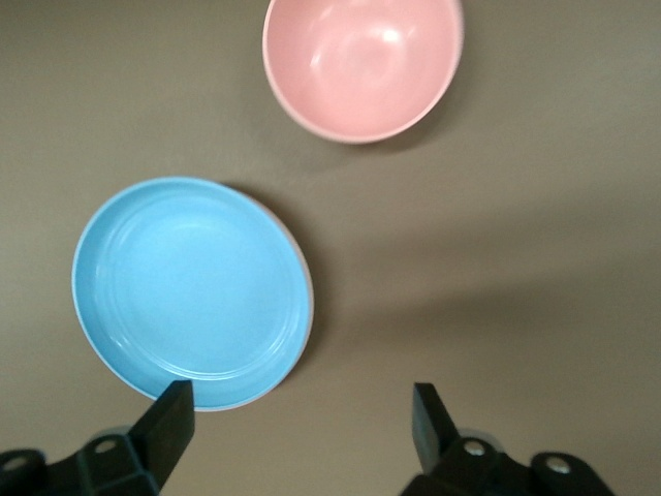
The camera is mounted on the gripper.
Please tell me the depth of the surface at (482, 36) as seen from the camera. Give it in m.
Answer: 0.32
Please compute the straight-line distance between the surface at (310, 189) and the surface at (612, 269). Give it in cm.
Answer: 26
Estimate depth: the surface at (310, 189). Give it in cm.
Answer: 35
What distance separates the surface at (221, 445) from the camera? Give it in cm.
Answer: 39
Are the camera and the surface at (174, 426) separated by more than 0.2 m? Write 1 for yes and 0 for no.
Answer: 0
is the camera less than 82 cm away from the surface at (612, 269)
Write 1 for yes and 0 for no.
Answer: 1
